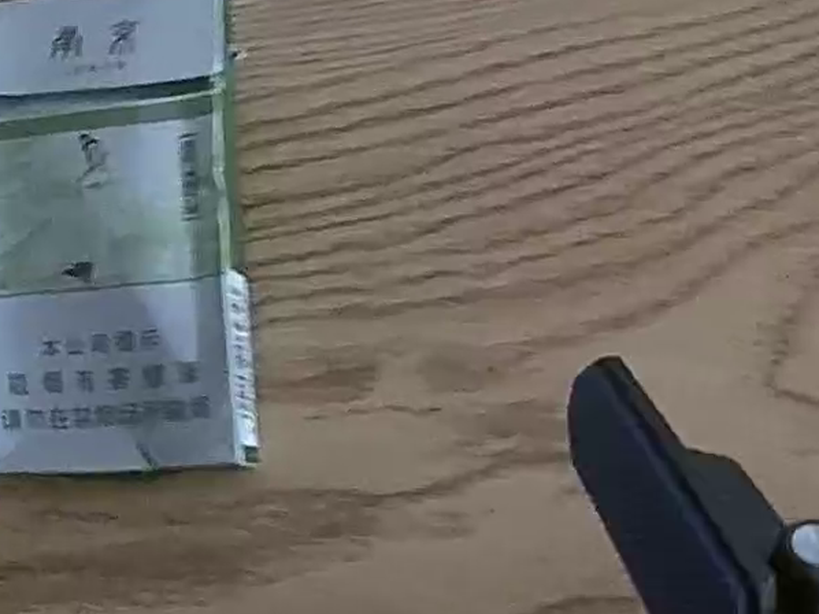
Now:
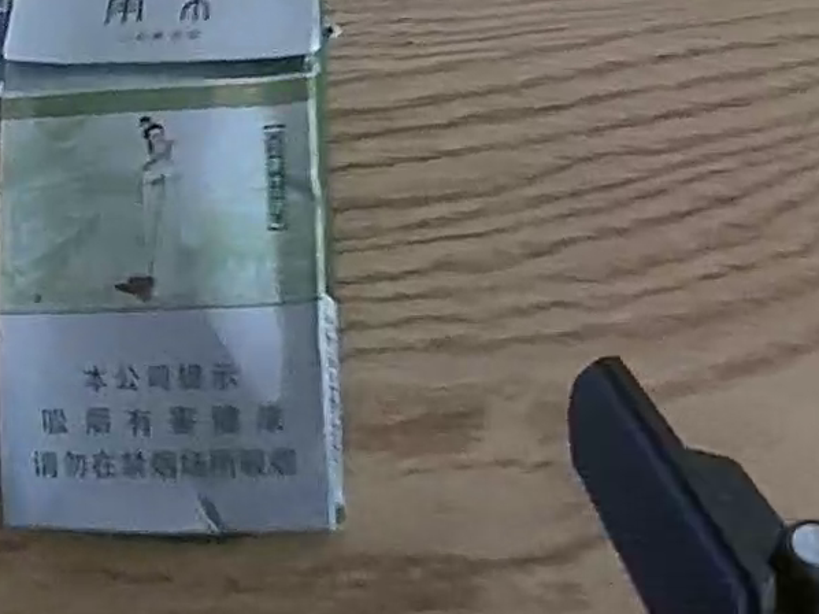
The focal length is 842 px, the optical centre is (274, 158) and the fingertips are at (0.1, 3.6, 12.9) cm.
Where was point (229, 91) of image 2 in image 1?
[151, 109]
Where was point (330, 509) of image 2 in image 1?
[238, 446]
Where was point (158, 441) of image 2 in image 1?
[100, 397]
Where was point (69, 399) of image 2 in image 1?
[29, 366]
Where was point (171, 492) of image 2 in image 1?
[112, 438]
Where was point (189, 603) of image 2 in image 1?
[132, 537]
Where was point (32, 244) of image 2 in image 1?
out of view
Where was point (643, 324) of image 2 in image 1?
[519, 287]
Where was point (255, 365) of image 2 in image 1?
[175, 330]
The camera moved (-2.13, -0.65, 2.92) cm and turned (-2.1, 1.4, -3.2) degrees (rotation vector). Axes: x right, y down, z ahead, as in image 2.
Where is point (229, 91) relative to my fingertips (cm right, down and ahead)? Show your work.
Match in image 1: (151, 109)
Lens distortion: small
Without the rotation = (151, 109) rotated by (2.1, -1.4, 3.2) degrees = (133, 70)
Shift in x = 133 - 229 = -96 px
Pixels from centre = 133 - 274 = -141 px
Depth = (focal length * move right - pixels from centre * move ahead) / shift = (842 * (-2.13) - (-141) * 2.92) / (-96) = (-1793.46 - (-411.72)) / (-96) = -1381.74 / (-96) = 14.4 cm
Right of the camera = (x - centre x) * depth / focal length = (229 - 274) * 14.4 / 842 = -0.8 cm
Down from the camera = (y - centre y) * depth / focal length = (91 - 158) * 14.4 / 842 = -1.1 cm
Offset = (right, down, depth) - fingertips = (-0.8, -1.1, 14.4) - (0.1, 3.6, 12.9) = (-0.9, -4.7, 1.5) cm
Between the fingers? no
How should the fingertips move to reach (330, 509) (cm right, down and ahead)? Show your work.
Match in image 1: (238, 446)
Lens distortion: significant, but it mostly cancels in the depth
Without the rotation = (238, 446) rotated by (2.1, -1.4, 3.2) degrees = (203, 409)
Shift in x = 203 - 330 = -127 px
Pixels from centre = 203 - 274 = -71 px
Depth = (focal length * move right - pixels from centre * move ahead) / shift = (842 * (-2.13) - (-71) * 2.92) / (-127) = (-1793.46 - (-207.32)) / (-127) = -1586.14 / (-127) = 12.5 cm
Right of the camera: about 0.9 cm
Down from the camera: about 5.5 cm
Offset = (right, down, depth) - fingertips = (0.9, 5.5, 12.5) - (0.1, 3.6, 12.9) = (0.8, 1.9, -0.4) cm
Between the fingers? maybe
